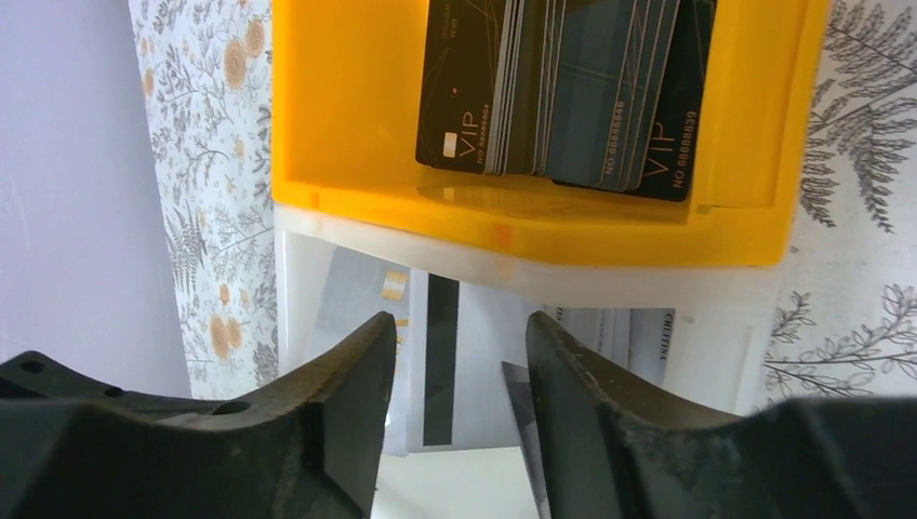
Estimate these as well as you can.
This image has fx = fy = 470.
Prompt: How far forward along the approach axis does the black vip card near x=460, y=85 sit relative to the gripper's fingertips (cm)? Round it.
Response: 11

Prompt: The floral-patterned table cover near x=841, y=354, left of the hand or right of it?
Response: right

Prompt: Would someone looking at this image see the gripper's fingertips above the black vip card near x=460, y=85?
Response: no

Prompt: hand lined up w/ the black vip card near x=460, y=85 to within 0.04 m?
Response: yes

